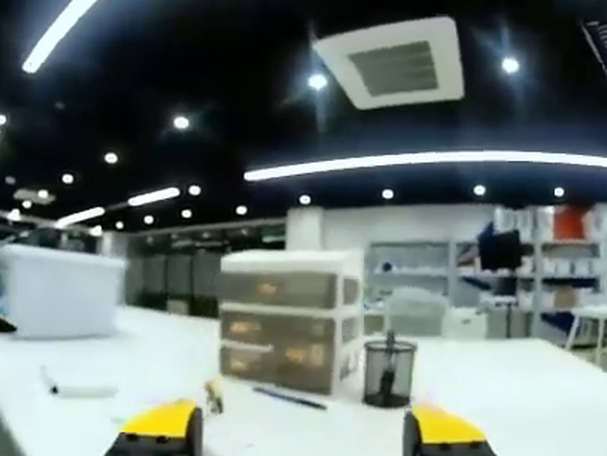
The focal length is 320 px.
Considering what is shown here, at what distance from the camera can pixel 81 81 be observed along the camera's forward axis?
7.657 feet

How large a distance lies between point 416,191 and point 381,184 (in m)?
0.659

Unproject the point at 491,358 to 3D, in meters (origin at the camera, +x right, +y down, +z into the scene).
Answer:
(0.515, 0.342, 0.696)

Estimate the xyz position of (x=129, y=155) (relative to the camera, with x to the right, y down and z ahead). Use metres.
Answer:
(-2.521, -1.116, 4.023)

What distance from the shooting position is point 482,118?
2.750m

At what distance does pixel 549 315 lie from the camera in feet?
12.059

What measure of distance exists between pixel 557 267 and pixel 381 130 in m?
3.521

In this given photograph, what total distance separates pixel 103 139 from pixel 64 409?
4.253 meters

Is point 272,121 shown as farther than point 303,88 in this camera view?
Yes

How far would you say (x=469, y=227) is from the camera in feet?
16.089

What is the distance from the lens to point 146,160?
13.815 feet

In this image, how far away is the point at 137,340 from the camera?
0.807 m

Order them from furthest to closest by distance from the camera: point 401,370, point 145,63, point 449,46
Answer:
point 145,63, point 449,46, point 401,370

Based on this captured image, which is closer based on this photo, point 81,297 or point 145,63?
point 81,297

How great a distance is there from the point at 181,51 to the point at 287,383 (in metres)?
2.668

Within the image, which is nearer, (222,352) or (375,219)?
(222,352)

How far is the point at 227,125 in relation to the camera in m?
3.431

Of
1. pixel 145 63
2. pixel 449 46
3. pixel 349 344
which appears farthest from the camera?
pixel 145 63

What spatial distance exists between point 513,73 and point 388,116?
4.569ft

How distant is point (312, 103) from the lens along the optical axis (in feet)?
9.754

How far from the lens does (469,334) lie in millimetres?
2319

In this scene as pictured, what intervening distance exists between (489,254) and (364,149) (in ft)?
6.419

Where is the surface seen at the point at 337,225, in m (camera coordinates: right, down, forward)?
(0.643, -0.045, 5.936)
